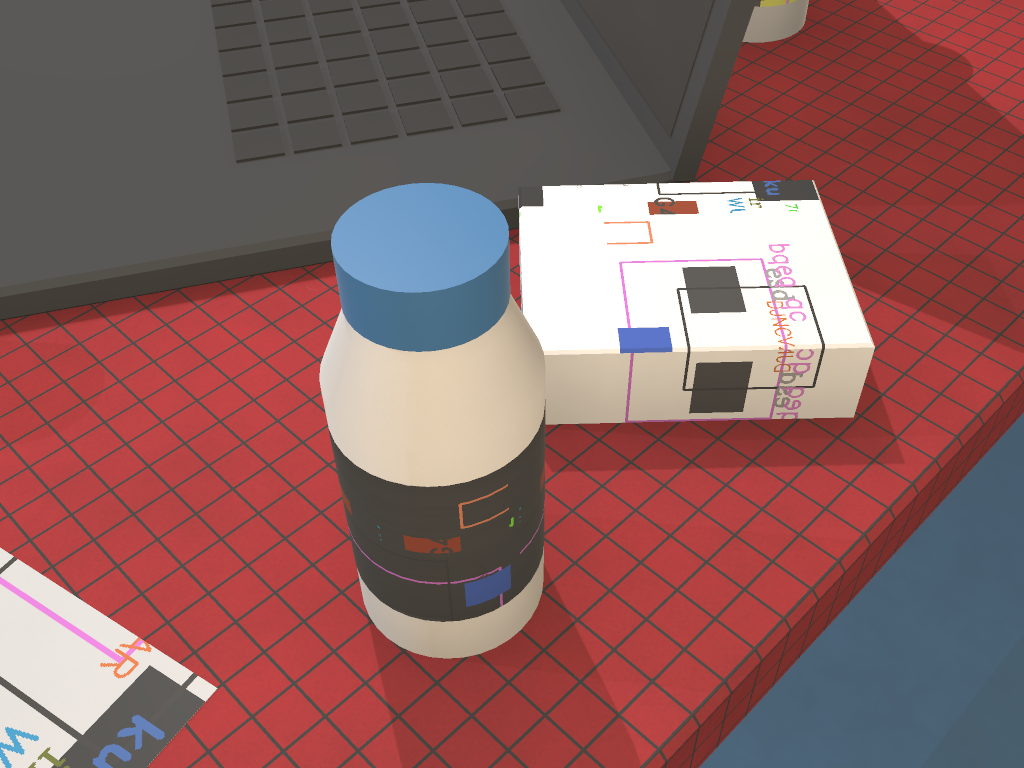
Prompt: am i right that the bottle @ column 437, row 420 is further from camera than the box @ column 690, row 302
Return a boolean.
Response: False

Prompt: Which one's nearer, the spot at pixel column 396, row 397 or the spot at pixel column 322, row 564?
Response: spot at pixel column 396, row 397

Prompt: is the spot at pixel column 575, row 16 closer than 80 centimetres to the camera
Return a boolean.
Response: True

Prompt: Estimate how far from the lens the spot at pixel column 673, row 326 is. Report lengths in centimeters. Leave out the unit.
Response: 27.4

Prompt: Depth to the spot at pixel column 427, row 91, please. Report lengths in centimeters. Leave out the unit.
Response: 38.3

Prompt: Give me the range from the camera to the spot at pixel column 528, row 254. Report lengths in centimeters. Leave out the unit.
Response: 29.5

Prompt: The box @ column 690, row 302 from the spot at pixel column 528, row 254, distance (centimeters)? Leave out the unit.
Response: 4.7

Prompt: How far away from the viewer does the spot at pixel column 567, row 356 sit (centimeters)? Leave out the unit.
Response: 26.9

